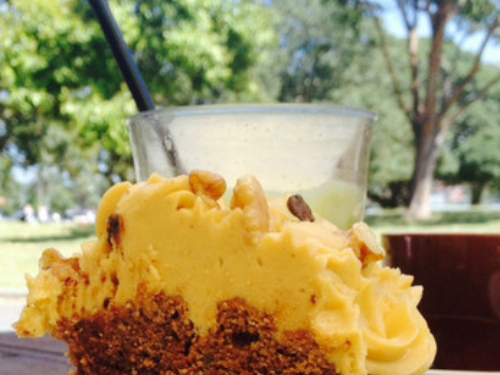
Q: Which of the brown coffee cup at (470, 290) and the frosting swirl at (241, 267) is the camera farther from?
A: The brown coffee cup
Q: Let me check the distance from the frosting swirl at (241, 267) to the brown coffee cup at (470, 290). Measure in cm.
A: 27.8 cm
